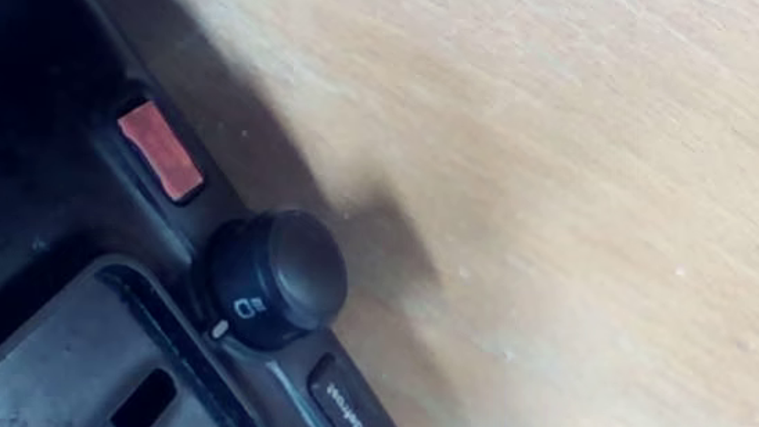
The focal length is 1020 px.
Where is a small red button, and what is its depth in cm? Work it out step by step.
Pixel: (144, 128)
Edges: (133, 110), (191, 194)
Size in the image = √((191 − 133)² + (194 − 110)²) = 102 px
True size ≈ 2.4 cm
Depth = focal length × true size / size in the image = 1020 × 2.4 / 102 = 24.0 cm
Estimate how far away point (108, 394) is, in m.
0.23
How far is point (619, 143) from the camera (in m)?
0.26
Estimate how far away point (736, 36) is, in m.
0.23
